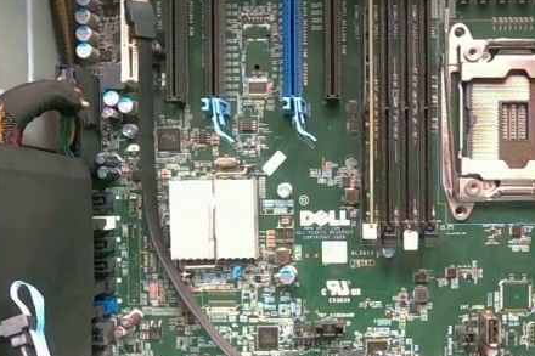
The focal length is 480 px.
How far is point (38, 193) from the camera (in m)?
0.19
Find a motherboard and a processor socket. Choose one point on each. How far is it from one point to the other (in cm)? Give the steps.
Motherboard: pixel (403, 159), depth: about 25.2 cm
Processor socket: pixel (513, 108), depth: about 25.2 cm
Difference across the image: about 6.5 cm
Depth difference = 25.2 - 25.2 = 0.0 cm
Distance = sqrt(difference across the image^2 + depth difference^2) = sqrt(6.5^2 + 0.0^2) = 6.5 cm
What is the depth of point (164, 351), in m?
0.26
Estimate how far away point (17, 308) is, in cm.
17.0
